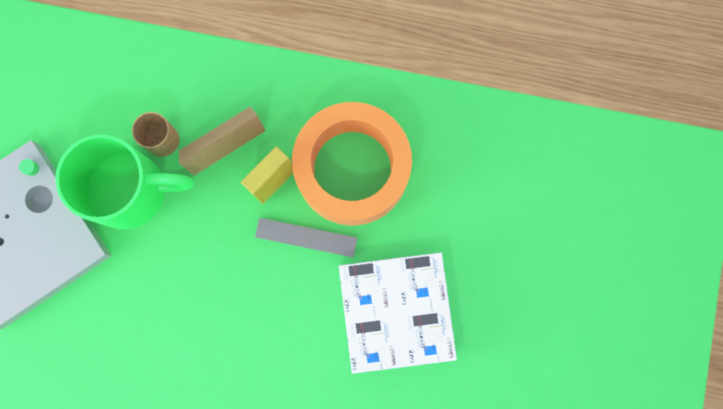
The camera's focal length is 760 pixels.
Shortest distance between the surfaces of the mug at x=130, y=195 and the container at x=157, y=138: 0.5cm
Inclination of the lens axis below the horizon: 82 deg
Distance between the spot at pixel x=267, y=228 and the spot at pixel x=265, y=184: 6.4cm
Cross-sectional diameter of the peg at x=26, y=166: 1.4cm
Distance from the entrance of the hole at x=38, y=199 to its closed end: 1.7cm
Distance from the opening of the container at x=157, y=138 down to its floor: 3.8cm
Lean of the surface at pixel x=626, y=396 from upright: 90 deg
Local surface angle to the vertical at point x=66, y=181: 0 deg
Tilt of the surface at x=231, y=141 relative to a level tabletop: 90 deg
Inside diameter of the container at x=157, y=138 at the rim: 3.2cm
